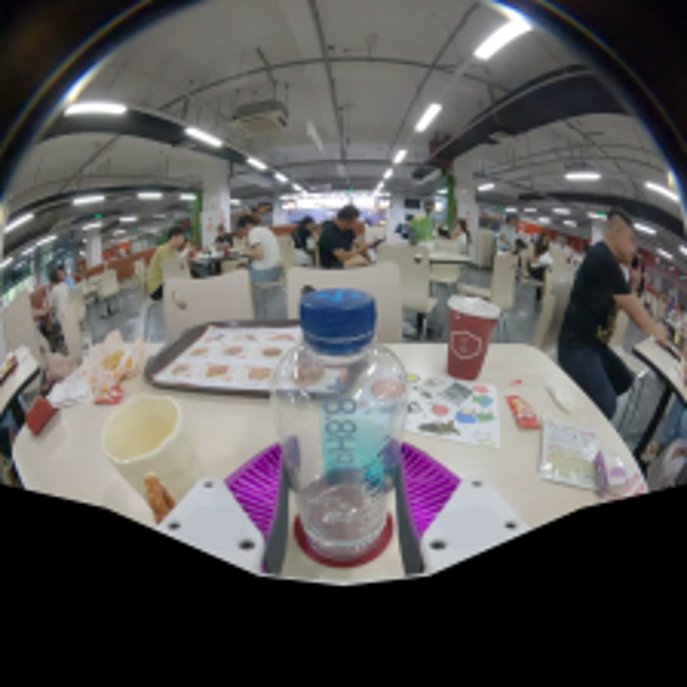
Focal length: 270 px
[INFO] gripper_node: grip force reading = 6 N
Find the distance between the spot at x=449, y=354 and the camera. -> The z-distance from the camera to the spot at x=449, y=354 is 0.43 metres.
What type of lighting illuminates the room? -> Bright artificial ceiling lights
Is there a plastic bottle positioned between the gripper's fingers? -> Yes, a clear plastic bottle is between the fingers.
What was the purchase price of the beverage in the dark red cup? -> The photo cannot show this.
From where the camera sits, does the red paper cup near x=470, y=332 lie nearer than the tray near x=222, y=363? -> Yes.
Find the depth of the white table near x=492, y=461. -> The camera sees the white table near x=492, y=461 at a depth of 0.26 metres.
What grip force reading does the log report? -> 6 N
